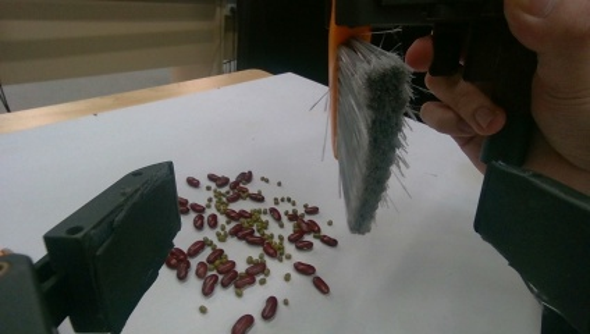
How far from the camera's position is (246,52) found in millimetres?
1458

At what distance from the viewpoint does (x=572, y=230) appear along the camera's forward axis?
6.5 cm

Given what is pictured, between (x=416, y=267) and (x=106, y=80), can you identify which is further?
(x=106, y=80)

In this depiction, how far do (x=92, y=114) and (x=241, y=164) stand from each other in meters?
0.217

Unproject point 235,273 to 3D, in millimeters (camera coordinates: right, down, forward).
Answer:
(-43, 76, 217)

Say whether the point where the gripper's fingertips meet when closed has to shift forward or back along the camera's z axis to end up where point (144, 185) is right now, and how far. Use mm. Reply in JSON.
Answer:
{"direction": "back", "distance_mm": 38}

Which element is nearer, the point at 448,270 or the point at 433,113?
the point at 433,113

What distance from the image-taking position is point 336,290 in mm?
222

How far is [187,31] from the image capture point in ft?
5.120

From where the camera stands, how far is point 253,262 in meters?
0.230

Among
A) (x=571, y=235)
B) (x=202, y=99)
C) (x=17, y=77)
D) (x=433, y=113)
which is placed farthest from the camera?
(x=17, y=77)

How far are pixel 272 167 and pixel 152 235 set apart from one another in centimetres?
27.1

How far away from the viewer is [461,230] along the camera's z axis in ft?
0.976

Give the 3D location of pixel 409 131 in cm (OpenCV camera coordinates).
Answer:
(18.7, -5.8, 49.2)

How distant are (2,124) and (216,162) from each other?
27.1 cm

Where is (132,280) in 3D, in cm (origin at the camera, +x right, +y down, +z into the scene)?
(-3.6, 2.5, 6.6)

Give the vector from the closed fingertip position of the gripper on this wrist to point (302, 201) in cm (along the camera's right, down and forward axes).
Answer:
(-0.2, 3.2, 19.1)

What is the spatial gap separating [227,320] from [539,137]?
0.711 ft

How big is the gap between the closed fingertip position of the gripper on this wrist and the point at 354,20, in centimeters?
7.4

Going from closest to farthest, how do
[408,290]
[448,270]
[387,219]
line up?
[408,290]
[448,270]
[387,219]

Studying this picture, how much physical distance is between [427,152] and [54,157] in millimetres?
455

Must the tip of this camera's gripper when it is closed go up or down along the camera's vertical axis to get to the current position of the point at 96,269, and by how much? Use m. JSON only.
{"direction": "down", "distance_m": 0.017}

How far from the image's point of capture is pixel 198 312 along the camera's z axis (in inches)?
7.63

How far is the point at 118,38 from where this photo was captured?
1358 millimetres

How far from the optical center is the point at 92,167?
0.299 meters

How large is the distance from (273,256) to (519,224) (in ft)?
0.607
